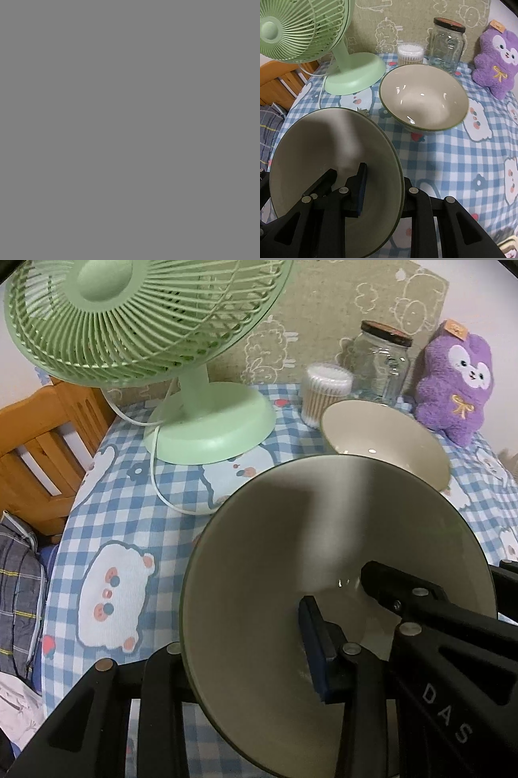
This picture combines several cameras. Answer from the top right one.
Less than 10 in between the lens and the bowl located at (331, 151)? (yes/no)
yes
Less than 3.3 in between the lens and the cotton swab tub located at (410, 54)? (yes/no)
no
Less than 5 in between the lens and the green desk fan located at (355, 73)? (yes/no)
no
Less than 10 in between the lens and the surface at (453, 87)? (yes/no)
yes
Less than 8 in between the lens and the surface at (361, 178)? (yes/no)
yes
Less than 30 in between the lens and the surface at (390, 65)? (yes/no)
yes
